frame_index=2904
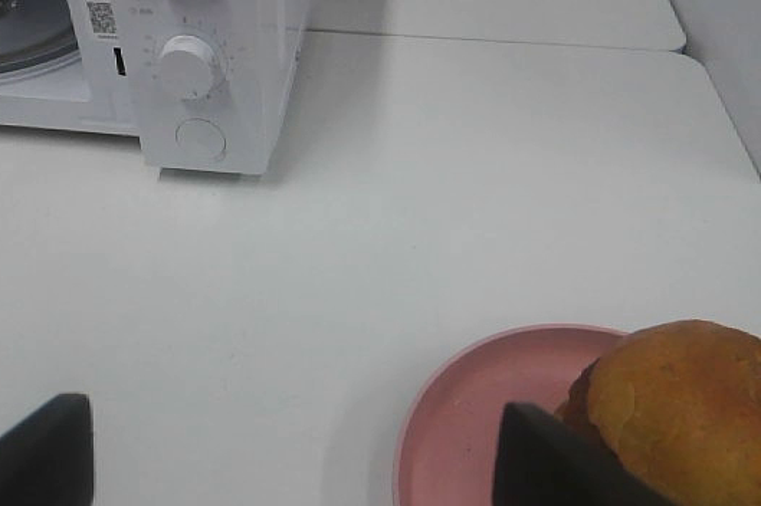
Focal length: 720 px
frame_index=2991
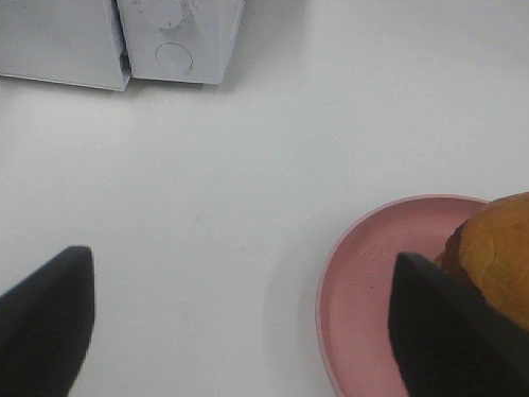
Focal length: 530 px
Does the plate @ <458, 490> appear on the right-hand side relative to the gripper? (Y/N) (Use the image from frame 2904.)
Y.
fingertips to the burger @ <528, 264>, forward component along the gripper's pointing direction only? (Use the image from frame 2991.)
12.3 cm.
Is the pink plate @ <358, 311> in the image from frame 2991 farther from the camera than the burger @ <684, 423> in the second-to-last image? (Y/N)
Y.
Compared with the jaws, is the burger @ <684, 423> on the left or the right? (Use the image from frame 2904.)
Right.
